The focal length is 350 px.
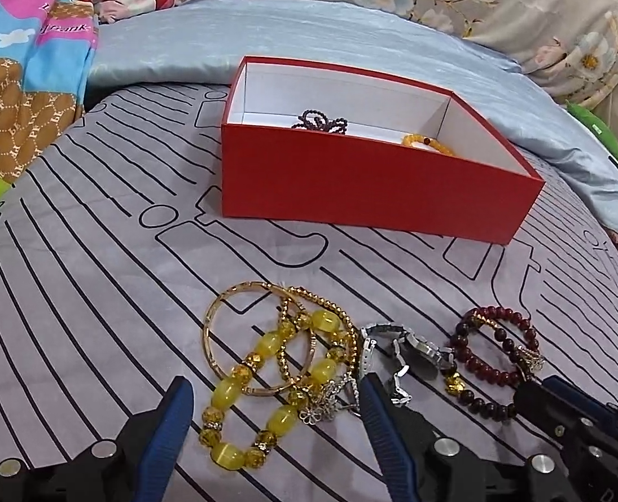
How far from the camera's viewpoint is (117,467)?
0.197 ft

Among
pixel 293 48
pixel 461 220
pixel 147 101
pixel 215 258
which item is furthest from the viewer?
pixel 293 48

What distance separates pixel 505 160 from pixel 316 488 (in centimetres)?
28.2

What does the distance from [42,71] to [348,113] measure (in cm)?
39.9

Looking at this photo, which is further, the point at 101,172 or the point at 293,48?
the point at 293,48

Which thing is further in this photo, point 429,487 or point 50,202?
point 50,202

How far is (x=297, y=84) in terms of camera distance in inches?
13.00

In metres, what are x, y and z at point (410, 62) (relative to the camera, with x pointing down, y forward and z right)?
(-0.350, 0.554, 0.191)

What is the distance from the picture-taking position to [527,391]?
0.14 m

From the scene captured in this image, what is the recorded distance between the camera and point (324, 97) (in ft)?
1.12

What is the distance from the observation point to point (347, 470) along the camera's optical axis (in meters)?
0.13

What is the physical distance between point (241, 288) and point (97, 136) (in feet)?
0.77

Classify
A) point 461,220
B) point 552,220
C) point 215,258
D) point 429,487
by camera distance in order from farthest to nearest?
point 552,220, point 461,220, point 215,258, point 429,487

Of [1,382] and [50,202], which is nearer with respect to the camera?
[1,382]

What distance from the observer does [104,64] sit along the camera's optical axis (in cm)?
35.6

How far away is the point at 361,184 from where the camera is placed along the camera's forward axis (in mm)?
210

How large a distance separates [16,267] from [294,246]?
0.18 metres

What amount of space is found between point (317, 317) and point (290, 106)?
258 mm

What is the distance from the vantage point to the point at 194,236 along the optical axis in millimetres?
205

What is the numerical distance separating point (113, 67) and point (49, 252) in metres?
0.32

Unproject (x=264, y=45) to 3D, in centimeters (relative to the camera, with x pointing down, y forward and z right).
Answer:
(-31.4, 45.8, -5.8)

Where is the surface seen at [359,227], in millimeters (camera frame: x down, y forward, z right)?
(-16, 236, 34)

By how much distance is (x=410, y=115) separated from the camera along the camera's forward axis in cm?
36.0
